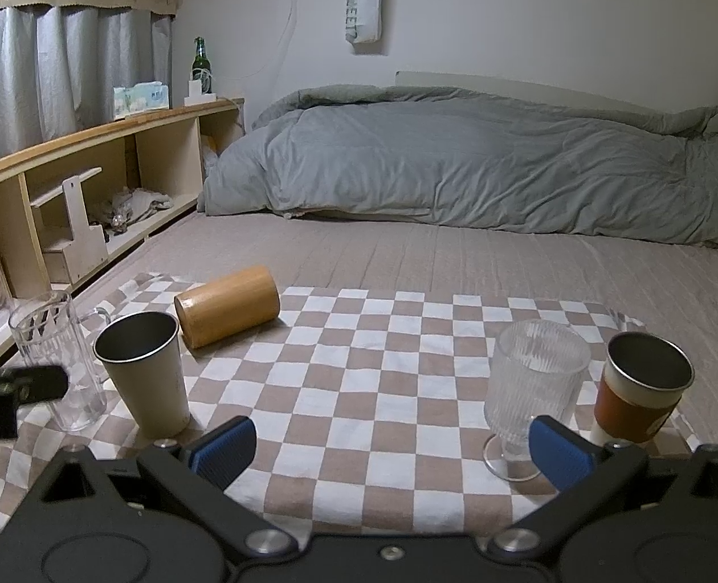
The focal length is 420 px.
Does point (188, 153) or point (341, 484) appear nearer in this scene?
point (341, 484)

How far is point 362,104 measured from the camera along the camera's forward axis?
1.283 meters

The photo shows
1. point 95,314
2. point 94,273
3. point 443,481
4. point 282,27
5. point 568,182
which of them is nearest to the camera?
point 443,481

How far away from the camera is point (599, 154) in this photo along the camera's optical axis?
1094 mm

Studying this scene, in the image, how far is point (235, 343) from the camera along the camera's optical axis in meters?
0.500

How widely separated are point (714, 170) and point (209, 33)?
189.8cm

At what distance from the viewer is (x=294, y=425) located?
0.383 metres

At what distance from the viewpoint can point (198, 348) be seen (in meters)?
0.492

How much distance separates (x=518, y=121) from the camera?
3.915 feet

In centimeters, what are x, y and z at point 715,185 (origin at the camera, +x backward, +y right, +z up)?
(-98.1, 114.4, 36.9)

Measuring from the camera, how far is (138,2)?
1.066 meters

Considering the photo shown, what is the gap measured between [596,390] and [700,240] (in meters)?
0.996

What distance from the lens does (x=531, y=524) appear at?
0.056 meters

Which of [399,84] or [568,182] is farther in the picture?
[399,84]

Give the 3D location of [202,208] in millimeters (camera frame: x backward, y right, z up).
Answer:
(-1174, -463, 245)

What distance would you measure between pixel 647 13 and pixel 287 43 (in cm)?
134.9

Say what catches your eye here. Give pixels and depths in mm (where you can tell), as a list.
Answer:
- clear mug (60, 356)
- checkered cloth (388, 356): 475 mm
- ribbed goblet (530, 392): 267 mm
- sleeved cup (639, 394): 265 mm
- upright steel tumbler (141, 370): 315 mm
- bag (364, 5): 1159 mm

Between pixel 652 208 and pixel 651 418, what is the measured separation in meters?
1.026
